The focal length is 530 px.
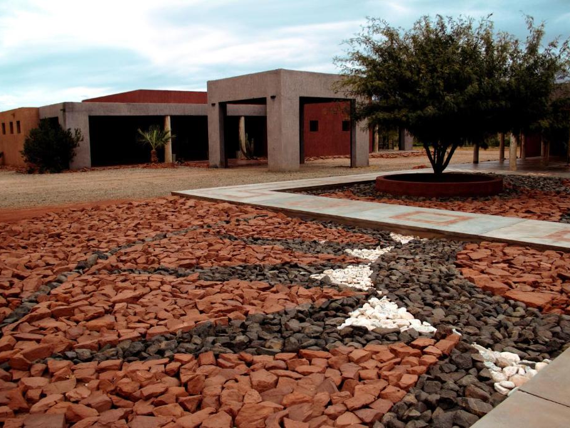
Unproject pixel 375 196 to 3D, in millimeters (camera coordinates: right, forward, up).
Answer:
(1675, 9850, 320)

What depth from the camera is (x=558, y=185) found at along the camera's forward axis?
11316mm

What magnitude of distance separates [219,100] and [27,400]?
56.5 feet

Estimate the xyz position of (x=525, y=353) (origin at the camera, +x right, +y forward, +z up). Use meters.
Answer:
(1.38, 3.04, -0.79)

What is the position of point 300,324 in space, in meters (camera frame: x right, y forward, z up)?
(0.10, 3.44, -0.72)

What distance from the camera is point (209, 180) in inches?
553

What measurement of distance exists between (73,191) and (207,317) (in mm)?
9494

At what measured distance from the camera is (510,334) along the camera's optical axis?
335cm

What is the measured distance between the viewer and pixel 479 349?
3098 mm

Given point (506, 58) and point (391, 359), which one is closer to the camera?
point (391, 359)

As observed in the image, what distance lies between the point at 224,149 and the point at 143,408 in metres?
17.6

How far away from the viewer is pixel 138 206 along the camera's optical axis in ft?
28.8

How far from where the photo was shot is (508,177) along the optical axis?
42.4 feet

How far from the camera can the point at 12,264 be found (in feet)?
16.4

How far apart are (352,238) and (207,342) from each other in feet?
11.1

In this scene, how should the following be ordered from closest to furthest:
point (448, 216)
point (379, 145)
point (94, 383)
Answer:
1. point (94, 383)
2. point (448, 216)
3. point (379, 145)

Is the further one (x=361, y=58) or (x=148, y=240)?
(x=361, y=58)

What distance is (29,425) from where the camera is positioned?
229 centimetres

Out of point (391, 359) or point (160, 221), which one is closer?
point (391, 359)

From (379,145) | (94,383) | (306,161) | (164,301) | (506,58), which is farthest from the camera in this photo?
(379,145)

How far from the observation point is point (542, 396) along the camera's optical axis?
7.92 ft

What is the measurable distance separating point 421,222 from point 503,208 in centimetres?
232

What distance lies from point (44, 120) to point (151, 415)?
65.7 feet
